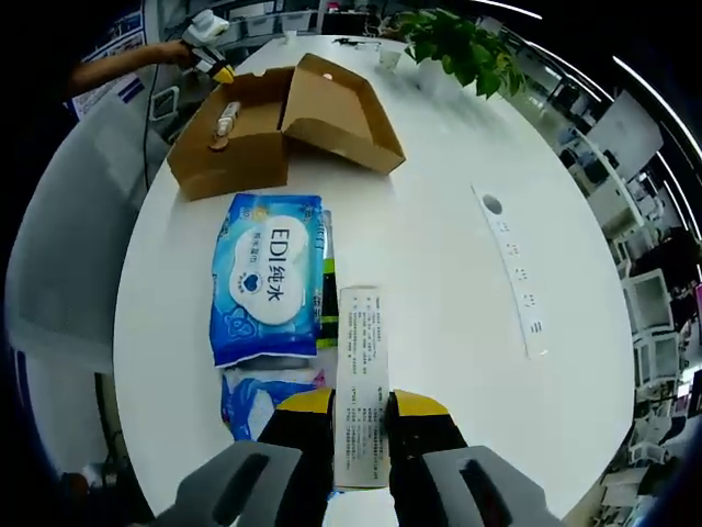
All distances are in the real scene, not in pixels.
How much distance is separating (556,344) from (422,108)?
1.886 feet

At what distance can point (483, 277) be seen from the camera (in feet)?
0.91

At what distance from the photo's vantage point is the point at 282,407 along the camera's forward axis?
0.09 m

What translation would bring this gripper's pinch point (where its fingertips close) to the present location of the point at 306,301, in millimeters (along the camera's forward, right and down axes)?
(72, -59, -38)

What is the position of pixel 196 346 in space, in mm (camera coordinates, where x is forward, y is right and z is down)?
(195, -175, 69)

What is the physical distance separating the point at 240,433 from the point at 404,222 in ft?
0.93

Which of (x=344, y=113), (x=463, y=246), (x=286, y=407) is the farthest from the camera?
(x=344, y=113)

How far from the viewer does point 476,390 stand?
0.22 m

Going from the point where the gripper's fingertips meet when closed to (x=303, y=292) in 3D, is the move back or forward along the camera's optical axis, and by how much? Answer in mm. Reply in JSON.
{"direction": "forward", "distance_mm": 74}

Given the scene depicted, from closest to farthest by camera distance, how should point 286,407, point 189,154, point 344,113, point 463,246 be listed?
point 286,407, point 189,154, point 463,246, point 344,113

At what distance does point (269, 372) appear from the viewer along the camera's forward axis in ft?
0.54

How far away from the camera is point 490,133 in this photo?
1.510ft

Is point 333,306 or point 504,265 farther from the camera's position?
point 504,265

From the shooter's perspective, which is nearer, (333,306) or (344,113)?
(333,306)

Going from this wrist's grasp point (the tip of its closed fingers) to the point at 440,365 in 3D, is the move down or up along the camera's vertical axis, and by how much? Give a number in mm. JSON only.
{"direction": "down", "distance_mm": 34}

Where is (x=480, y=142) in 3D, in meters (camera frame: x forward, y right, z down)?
(0.422, 0.282, -0.329)

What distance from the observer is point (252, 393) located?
14.2 centimetres

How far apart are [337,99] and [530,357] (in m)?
0.52

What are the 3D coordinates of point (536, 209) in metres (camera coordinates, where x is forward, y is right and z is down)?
(0.369, 0.369, -0.153)

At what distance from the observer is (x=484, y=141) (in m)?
0.43

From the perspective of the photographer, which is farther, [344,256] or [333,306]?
[344,256]

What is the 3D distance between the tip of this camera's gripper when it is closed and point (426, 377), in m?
0.12

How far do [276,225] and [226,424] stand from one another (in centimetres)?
18.8

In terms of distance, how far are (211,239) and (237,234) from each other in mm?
62

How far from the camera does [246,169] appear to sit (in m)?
0.24

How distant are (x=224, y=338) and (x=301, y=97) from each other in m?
0.33

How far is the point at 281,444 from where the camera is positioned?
63 mm
